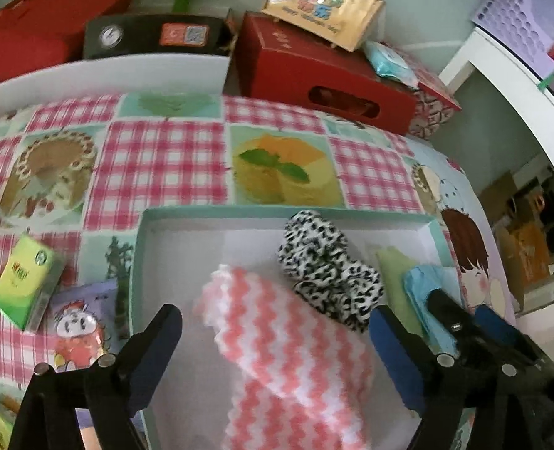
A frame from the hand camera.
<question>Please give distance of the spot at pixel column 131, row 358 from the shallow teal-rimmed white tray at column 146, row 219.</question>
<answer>4.3 inches</answer>
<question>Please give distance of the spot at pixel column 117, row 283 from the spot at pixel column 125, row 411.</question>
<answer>5.0 inches</answer>
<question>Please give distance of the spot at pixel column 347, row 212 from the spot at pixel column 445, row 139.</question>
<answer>38.3 inches</answer>
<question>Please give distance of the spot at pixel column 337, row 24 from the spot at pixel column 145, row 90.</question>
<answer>13.6 inches</answer>
